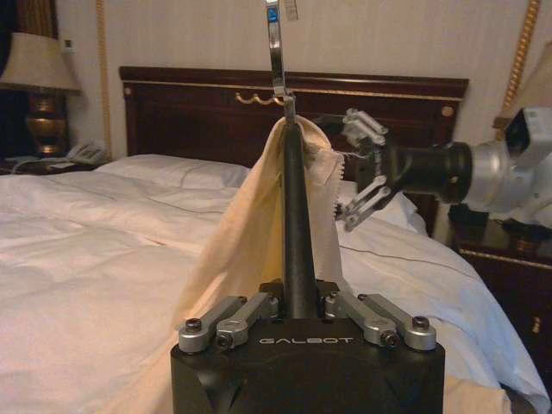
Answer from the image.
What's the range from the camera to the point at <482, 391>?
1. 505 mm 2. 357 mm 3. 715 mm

1

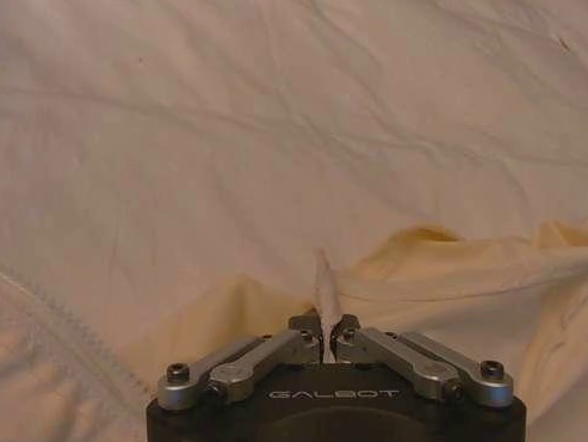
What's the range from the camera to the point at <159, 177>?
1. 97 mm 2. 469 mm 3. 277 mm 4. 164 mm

3

